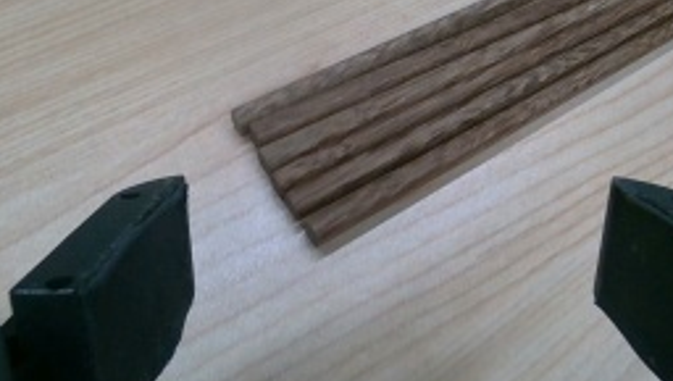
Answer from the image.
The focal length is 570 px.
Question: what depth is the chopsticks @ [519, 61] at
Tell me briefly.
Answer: The camera is separated from the chopsticks @ [519, 61] by 6.5 inches.

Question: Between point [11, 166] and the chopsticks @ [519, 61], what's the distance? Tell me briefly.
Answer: The real-world distance between point [11, 166] and the chopsticks @ [519, 61] is approximately 5.6 inches.

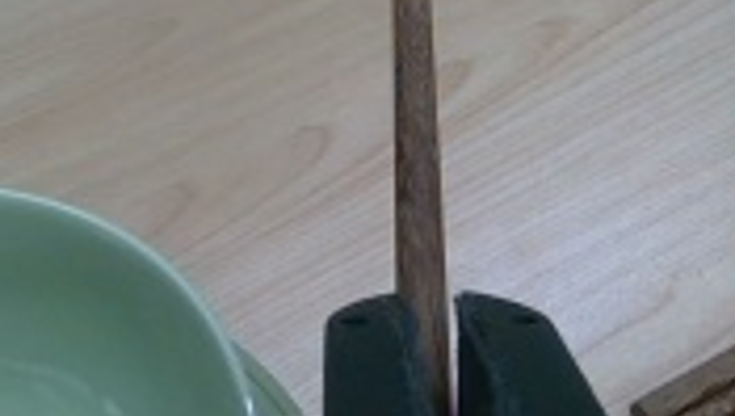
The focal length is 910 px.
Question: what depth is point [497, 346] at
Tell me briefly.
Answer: The camera is separated from point [497, 346] by 3.6 inches.

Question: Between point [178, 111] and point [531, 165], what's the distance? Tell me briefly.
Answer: The real-world distance between point [178, 111] and point [531, 165] is approximately 4.0 inches.

